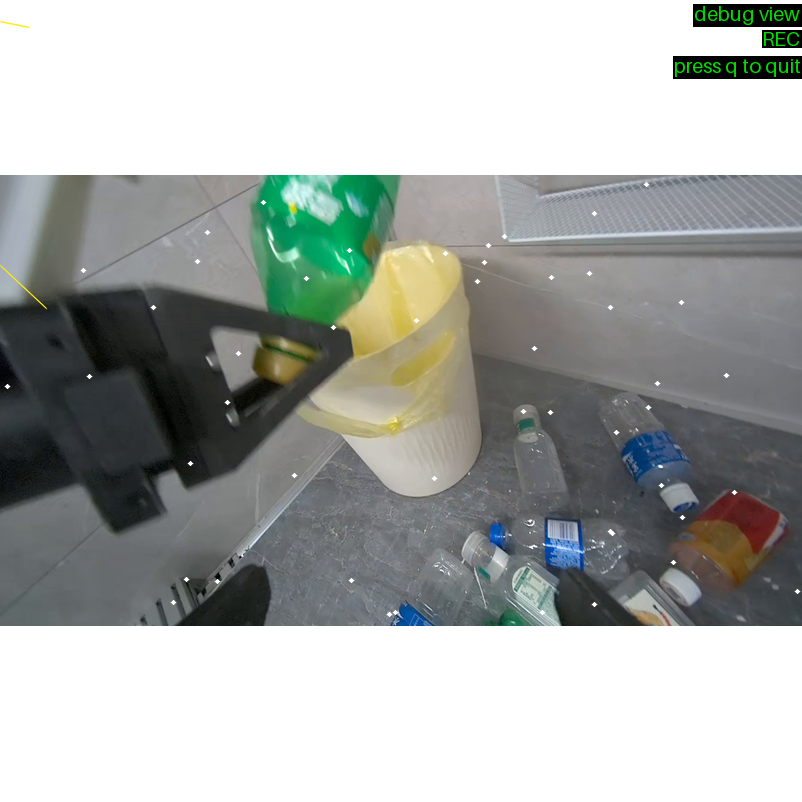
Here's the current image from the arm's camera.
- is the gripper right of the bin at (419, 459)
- No
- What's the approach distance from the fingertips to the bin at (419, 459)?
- 29.7 cm
